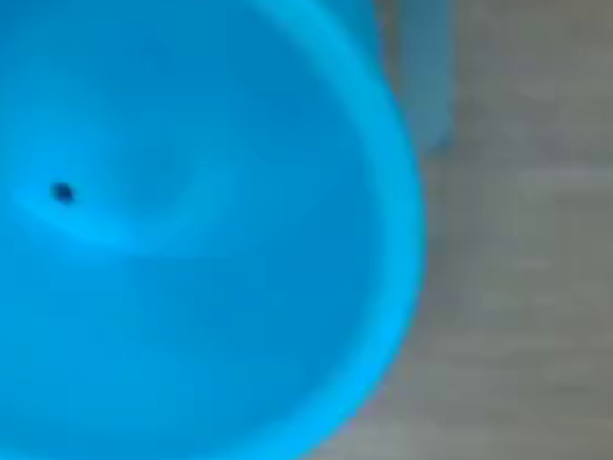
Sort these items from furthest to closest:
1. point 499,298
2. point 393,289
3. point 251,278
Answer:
point 499,298, point 251,278, point 393,289

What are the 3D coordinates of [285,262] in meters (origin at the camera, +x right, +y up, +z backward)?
(-0.004, -0.006, -0.249)

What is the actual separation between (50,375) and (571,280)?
0.350 feet

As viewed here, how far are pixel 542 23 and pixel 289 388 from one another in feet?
0.285

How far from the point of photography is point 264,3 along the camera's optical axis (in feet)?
0.588

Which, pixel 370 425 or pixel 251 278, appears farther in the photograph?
pixel 370 425

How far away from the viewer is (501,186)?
0.269 meters

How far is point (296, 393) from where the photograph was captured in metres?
0.212

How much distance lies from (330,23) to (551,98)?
9.2cm

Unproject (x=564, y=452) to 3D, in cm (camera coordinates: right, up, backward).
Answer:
(5.6, -4.8, -29.8)

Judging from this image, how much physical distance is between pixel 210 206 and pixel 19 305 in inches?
1.66

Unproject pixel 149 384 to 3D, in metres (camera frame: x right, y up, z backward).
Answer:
(-0.026, -0.026, -0.234)

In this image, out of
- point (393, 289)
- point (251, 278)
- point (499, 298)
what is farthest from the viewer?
point (499, 298)

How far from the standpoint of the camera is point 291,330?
0.745ft

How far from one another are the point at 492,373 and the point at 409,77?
0.069 m

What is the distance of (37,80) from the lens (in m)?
0.260

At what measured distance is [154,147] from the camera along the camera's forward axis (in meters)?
0.266

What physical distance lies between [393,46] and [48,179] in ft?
0.235

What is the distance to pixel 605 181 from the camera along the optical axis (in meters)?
0.267

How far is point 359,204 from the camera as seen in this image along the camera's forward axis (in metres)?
0.227

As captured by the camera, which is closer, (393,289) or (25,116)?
(393,289)

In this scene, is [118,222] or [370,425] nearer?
[118,222]

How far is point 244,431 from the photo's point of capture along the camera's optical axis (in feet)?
0.702
